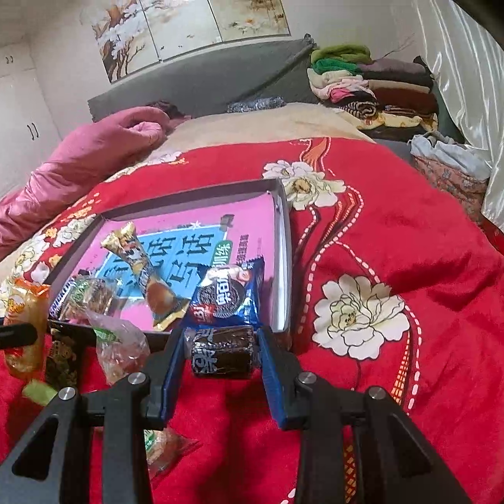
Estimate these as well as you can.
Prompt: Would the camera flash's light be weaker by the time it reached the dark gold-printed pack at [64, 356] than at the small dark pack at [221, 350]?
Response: yes

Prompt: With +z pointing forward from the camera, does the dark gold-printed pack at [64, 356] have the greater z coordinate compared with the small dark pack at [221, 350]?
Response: yes

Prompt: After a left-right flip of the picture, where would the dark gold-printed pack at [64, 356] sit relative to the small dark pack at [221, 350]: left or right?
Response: right

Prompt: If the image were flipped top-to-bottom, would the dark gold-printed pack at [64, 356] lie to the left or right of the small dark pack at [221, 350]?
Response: left

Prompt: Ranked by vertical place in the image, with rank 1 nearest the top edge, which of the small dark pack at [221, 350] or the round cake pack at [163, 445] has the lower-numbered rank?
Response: the small dark pack

